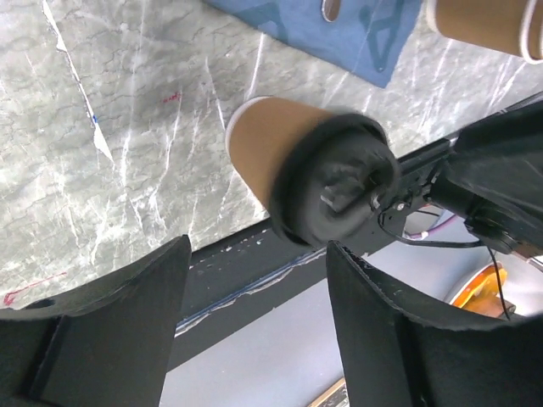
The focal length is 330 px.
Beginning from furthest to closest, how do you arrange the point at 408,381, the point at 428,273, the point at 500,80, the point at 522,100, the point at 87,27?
the point at 428,273
the point at 522,100
the point at 500,80
the point at 87,27
the point at 408,381

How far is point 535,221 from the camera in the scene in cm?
13.7

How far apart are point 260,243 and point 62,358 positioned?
26.4 centimetres

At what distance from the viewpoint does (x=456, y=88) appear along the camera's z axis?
0.376m

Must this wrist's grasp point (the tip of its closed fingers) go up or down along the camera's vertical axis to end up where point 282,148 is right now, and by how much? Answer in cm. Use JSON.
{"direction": "up", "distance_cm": 4.8}

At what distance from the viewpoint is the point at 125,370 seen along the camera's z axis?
8.5cm

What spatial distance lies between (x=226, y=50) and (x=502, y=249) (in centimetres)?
33.2

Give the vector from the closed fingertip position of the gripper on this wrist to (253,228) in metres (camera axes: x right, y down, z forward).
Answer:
(-0.010, 0.004, 0.163)

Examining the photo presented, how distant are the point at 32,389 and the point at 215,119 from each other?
0.204 meters

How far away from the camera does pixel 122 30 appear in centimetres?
18.3

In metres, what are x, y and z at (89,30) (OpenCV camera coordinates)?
(-0.097, -0.094, 0.175)

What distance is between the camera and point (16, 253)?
210 millimetres

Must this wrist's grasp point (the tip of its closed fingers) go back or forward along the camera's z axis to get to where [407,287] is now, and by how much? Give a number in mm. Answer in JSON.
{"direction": "back", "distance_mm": 58}

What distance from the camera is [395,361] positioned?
0.066m

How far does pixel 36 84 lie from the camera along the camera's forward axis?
174mm

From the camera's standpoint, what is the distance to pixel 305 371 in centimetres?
51.0

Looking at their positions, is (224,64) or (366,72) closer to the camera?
(224,64)

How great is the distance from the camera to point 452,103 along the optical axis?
1.265 feet

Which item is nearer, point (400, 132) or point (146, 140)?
point (146, 140)

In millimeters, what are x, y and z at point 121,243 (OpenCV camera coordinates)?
(-111, 28, 246)

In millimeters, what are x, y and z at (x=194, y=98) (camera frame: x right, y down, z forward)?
(-51, -72, 223)

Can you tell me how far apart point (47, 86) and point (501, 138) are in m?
0.228

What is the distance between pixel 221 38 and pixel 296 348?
15.69 inches

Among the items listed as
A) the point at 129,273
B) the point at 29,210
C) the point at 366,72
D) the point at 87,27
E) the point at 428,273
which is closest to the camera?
the point at 129,273

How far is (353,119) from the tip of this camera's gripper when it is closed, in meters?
0.087

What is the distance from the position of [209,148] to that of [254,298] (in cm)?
17.9

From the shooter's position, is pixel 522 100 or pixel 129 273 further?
pixel 522 100
